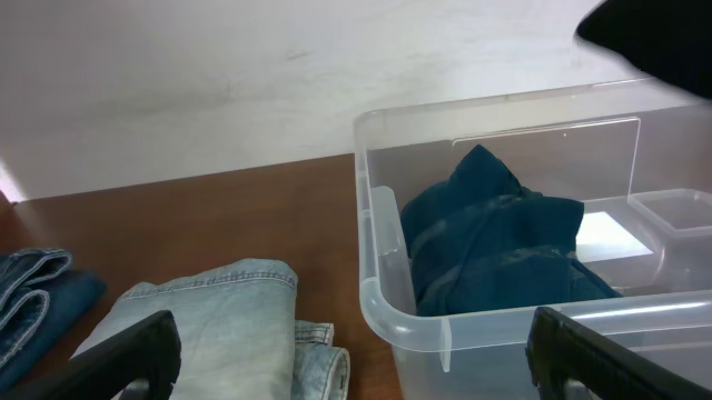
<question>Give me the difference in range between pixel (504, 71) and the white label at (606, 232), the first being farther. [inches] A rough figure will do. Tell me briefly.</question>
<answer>It's 8 inches farther away.</answer>
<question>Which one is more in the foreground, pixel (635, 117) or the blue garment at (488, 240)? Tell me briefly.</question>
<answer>The blue garment at (488, 240) is closer.</answer>
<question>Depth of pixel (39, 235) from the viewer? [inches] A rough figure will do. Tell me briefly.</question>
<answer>20 inches or so.</answer>
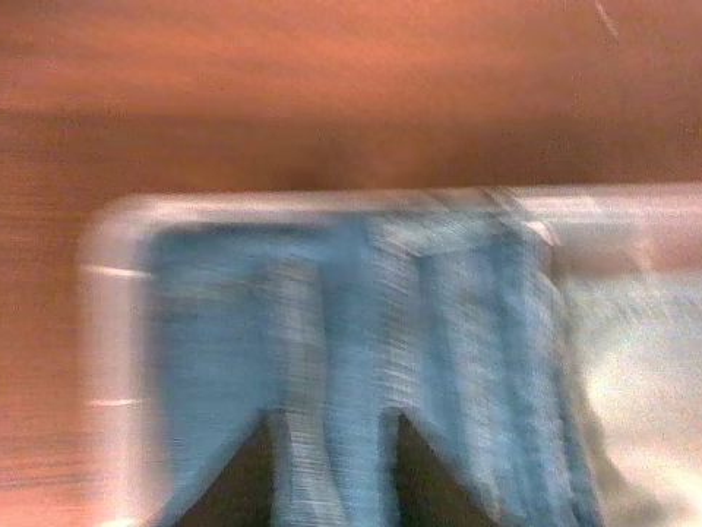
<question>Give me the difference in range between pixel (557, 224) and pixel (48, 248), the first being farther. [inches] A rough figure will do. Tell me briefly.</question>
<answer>It's 2 inches farther away.</answer>
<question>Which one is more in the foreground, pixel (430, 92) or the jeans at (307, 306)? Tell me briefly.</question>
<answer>The jeans at (307, 306) is closer.</answer>
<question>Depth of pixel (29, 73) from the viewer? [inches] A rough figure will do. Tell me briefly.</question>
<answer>14 inches or so.</answer>
